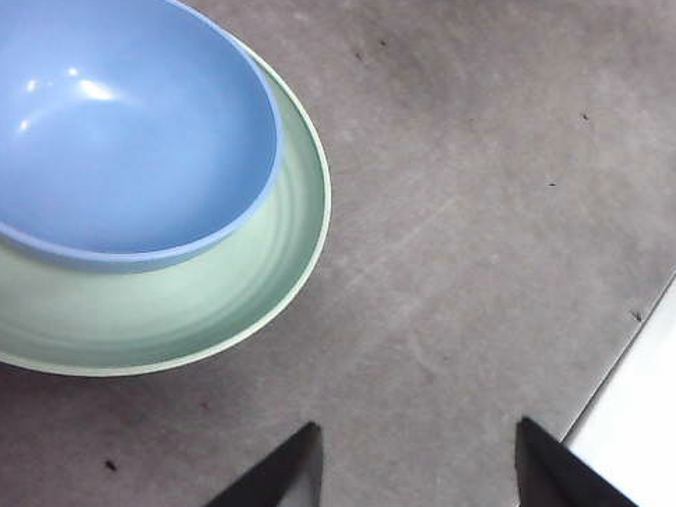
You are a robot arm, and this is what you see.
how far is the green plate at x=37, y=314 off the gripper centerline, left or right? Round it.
Close to 16 cm left.
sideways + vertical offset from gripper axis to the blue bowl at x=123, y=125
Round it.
Move 14 cm left and 4 cm up.
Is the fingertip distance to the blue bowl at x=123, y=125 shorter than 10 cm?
no
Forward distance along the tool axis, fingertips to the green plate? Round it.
That'd be 13 cm.
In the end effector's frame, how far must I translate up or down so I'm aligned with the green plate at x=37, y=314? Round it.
Go 3 cm down.
